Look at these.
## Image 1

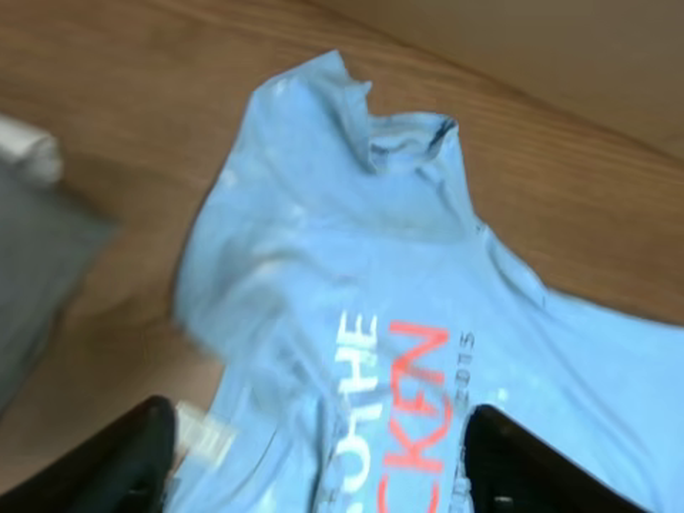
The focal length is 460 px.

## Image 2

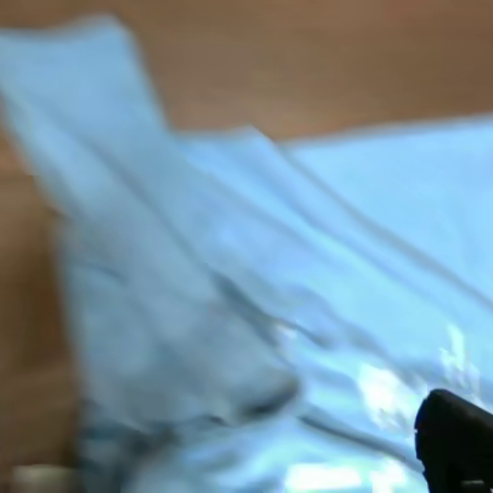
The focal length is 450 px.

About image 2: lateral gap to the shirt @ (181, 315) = left 1.4 centimetres
